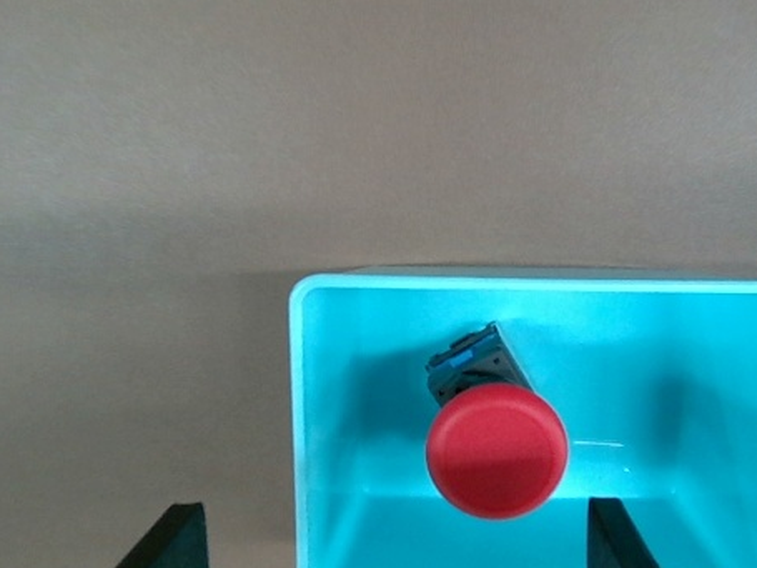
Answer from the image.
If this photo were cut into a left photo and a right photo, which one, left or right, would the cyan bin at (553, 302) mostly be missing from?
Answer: left
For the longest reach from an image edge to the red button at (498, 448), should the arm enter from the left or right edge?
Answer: left
